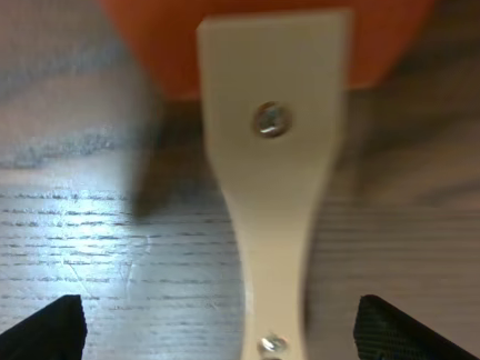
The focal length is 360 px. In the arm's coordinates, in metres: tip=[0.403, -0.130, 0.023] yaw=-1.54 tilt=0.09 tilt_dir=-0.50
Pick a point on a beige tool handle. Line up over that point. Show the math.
Beige tool handle: pixel (271, 55)
Spot straight below the gripper: (214, 262)
Gap right in the picture ≈ 0.011 m
Gap up in the picture ≈ 0.067 m
Picture right, in the arm's axes = (cos(yaw), sin(yaw)) = (cos(-1.54), sin(-1.54)) = (0.031, -1.000)
Picture up, in the arm's axes = (-sin(yaw), cos(yaw)) = (1.000, 0.031)
Move = gap right · picture right + gap up · picture up = 0.011 · (0.031, -1.000) + 0.067 · (1.000, 0.031) = (0.067, -0.009) m
Goal = tip + move = (0.403, -0.130) + (0.067, -0.009) = (0.470, -0.139) m
Length of the move = √(0.067² + (-0.009)²) = 0.068 m
Lined up before the move (within 0.02 m)? 0.068 ≥ 0.02, so no
